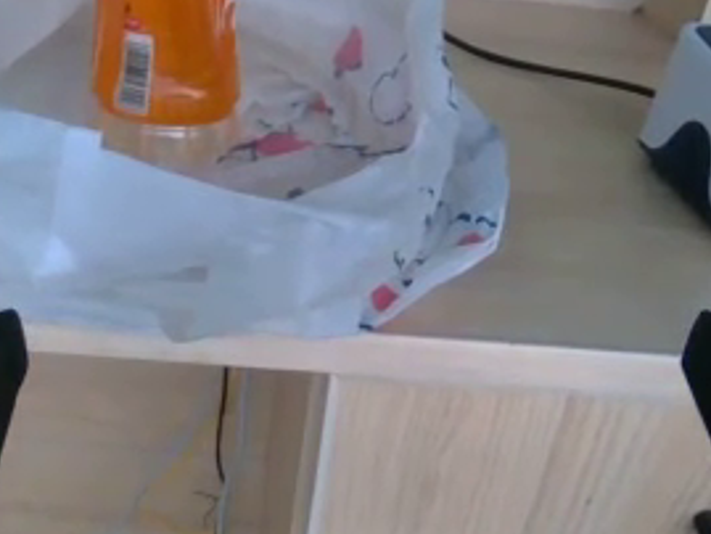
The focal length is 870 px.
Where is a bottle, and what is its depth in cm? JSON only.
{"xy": [167, 54], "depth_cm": 37.4}
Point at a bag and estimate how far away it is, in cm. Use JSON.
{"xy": [336, 265], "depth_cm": 20.6}
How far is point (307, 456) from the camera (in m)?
0.36
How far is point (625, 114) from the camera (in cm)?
51.0
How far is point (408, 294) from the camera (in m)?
0.29
